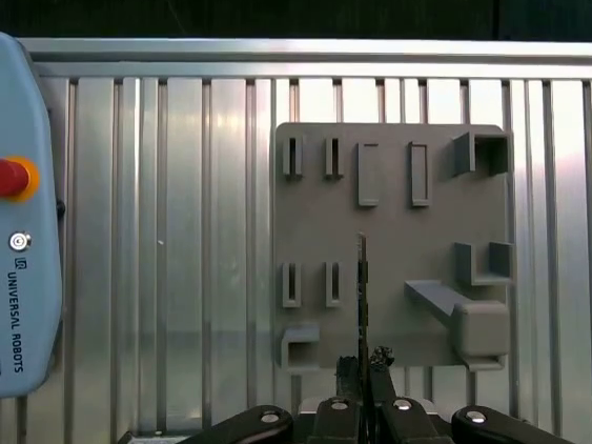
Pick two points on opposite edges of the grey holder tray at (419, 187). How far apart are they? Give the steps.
Real size ≈ 20.0 cm
Edge pixels: (276, 247), (512, 247)
Size in the image = 512 − 276 = 236 px
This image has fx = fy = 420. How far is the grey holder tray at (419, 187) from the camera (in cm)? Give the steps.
Depth = focal length × real size ÷ size in the image = 420 × 20.0 ÷ 236 = 35.6 cm
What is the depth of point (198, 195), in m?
0.371
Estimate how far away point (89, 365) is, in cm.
36.0
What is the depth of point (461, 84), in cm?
39.3
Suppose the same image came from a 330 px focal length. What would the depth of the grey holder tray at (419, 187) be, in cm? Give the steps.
Depth = focal length × real size ÷ size in the image = 330 × 20.0 ÷ 236 = 28.0 cm
